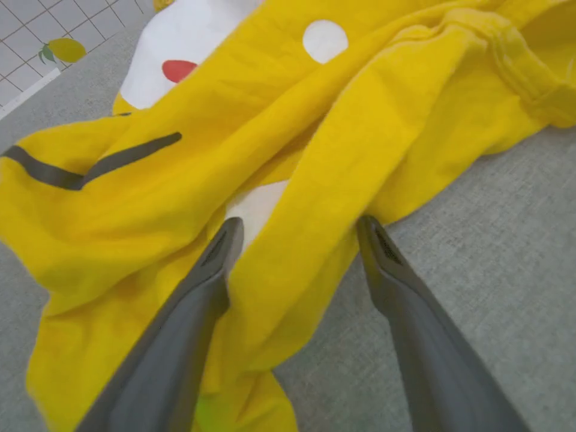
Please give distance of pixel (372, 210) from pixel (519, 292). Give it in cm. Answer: 5.5
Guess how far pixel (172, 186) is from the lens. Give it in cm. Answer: 10.8
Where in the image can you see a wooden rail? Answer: Not in frame
